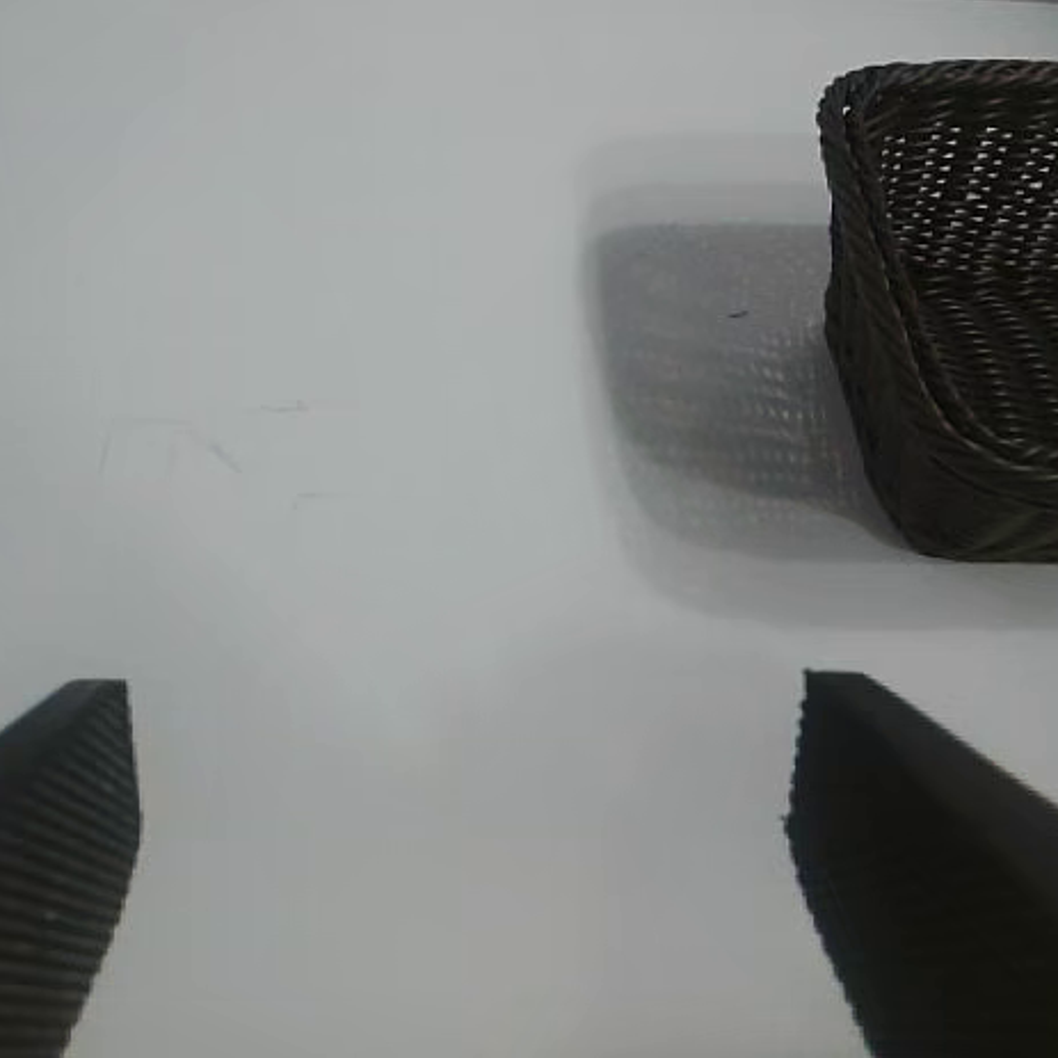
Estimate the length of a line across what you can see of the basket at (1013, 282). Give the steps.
True size ~ 18.8 cm
Edges: (1005, 62), (1005, 560)
Apparent size = 560 - 62 = 498 px
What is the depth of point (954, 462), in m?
0.353
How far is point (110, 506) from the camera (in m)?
0.422
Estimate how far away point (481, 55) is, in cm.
61.4
